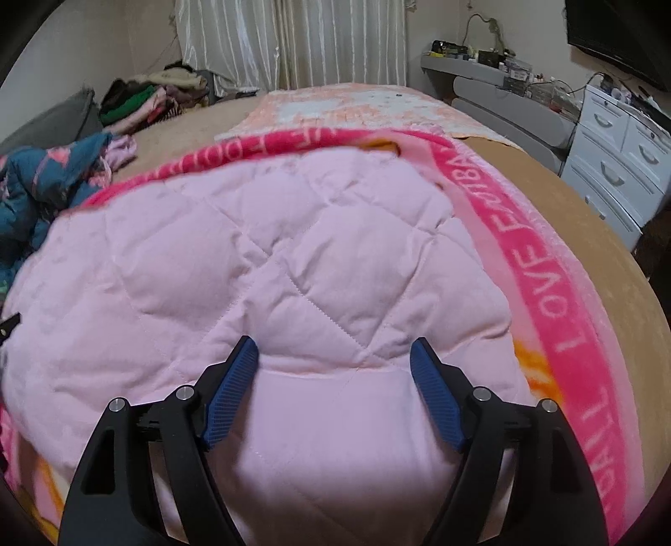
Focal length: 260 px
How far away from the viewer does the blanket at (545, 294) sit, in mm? 185 millimeters
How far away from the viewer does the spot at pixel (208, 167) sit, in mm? 406 millimeters
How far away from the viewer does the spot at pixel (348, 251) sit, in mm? 125 millimeters
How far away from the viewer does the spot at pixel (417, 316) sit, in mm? 115 millimeters
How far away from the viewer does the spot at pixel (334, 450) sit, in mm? 81 millimeters
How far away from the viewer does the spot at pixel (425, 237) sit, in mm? 132 millimeters
